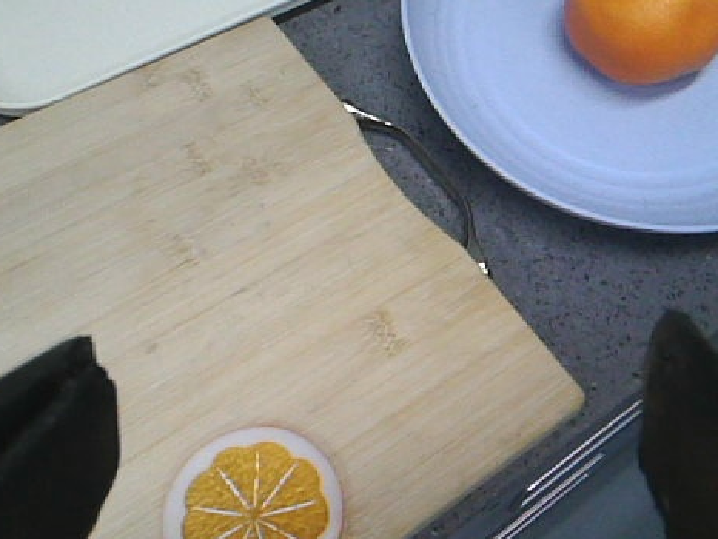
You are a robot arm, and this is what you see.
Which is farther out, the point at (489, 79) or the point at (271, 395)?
The point at (489, 79)

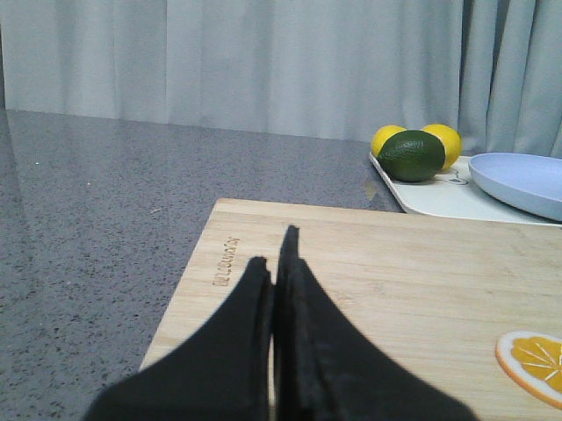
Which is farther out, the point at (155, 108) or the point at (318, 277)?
The point at (155, 108)

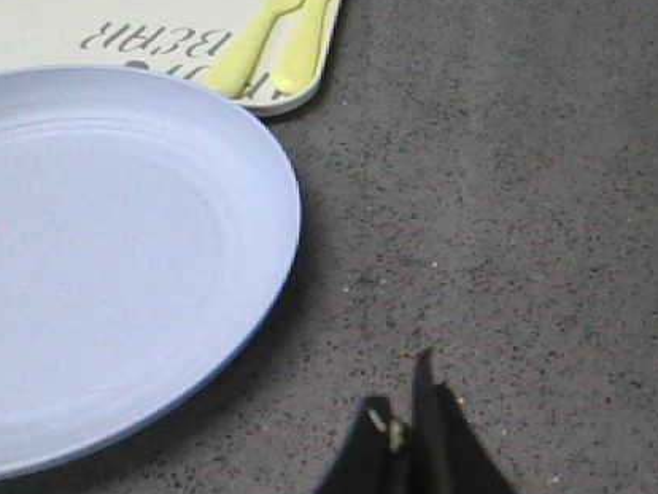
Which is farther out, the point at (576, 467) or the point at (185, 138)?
The point at (185, 138)

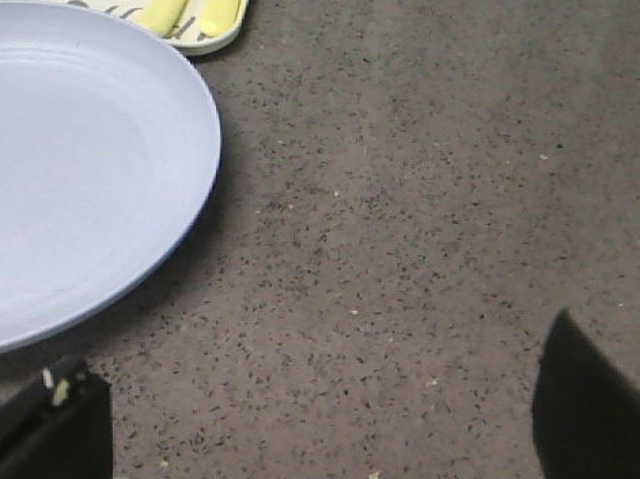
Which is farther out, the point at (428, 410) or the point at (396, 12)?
The point at (396, 12)

